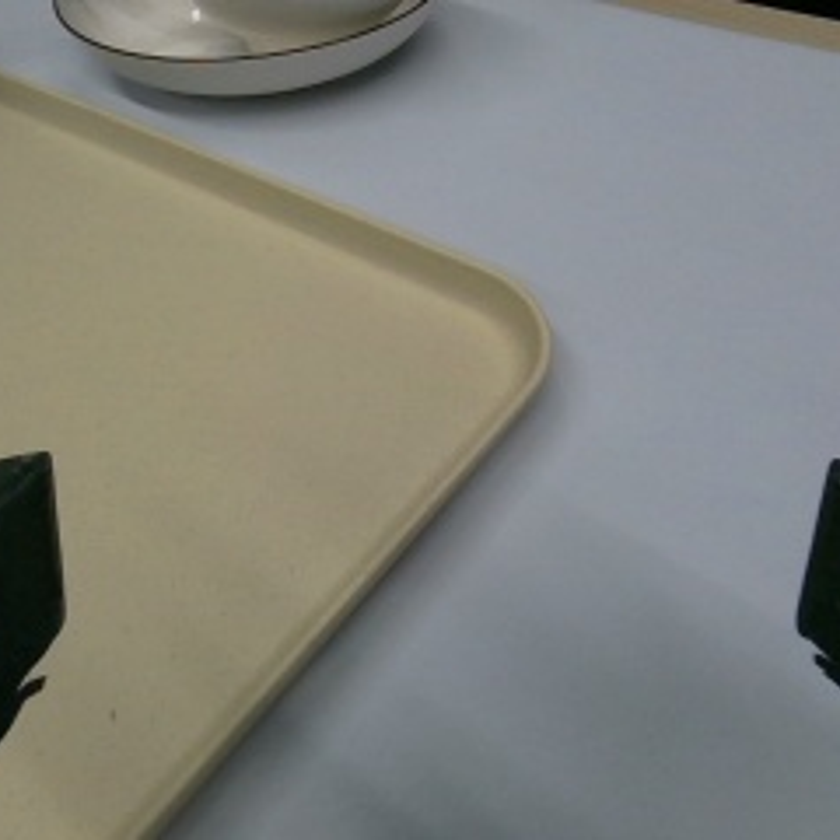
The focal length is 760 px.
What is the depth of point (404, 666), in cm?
16.6
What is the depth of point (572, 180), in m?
0.281
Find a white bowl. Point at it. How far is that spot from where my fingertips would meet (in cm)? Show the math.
Where the fingertips would meet: pixel (412, 463), depth ~ 11.2 cm
White bowl: pixel (243, 61), depth ~ 29.8 cm
Forward = object depth - fingertip depth = 29.8 - 11.2 = 18.6 cm
Right of the fingertips ~ -5.2 cm
Down from the fingertips ~ -14.7 cm
Straight-line distance = sqrt(forward**2 + right**2 + down**2) = sqrt(18.6**2 + (-5.2)**2 + (-14.7)**2) = 24.3 cm
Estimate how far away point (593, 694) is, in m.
0.159
